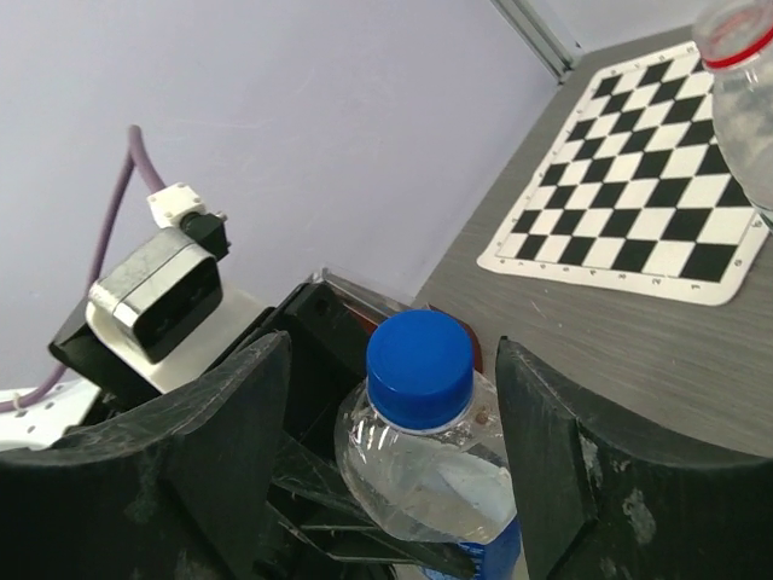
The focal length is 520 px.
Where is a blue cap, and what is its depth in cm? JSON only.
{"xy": [420, 344], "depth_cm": 14.0}
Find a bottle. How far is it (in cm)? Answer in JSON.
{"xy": [417, 435], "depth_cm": 15.8}
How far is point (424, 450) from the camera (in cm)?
16.1
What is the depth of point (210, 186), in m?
0.707
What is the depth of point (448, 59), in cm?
79.9
